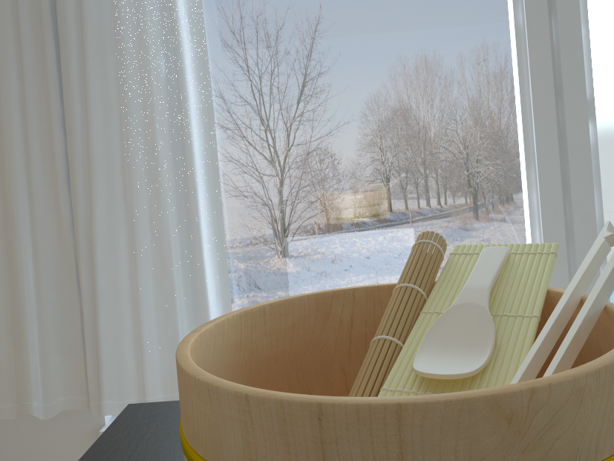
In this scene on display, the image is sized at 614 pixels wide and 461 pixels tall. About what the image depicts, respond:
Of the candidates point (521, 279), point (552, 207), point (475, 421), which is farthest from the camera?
point (552, 207)

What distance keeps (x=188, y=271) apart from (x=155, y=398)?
0.34 metres

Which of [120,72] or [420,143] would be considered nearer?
[120,72]

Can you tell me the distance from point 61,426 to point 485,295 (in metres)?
1.64

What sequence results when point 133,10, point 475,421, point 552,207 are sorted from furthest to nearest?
1. point 552,207
2. point 133,10
3. point 475,421

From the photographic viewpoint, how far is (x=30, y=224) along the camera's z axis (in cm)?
180

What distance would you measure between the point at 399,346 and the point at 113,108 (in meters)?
1.35

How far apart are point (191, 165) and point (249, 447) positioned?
1.40m

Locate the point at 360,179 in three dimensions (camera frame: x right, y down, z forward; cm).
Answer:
(16, -15, 192)

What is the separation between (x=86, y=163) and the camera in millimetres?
1756

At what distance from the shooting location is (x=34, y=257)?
5.93 feet

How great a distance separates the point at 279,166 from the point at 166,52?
0.45m

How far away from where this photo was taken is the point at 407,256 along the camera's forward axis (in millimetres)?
1931

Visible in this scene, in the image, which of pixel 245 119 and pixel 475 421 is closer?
pixel 475 421

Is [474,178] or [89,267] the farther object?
[474,178]

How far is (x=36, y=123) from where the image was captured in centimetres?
178

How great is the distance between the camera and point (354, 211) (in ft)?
6.32

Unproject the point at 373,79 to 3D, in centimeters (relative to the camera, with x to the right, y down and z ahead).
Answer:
(19, -44, 189)

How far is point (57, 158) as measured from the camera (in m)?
1.77

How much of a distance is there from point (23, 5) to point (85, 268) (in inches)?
28.8

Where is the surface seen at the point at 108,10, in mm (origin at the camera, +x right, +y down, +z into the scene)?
(-534, -590, 1736)

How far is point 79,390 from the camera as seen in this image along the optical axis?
6.01ft

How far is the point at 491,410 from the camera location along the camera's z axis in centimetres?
38
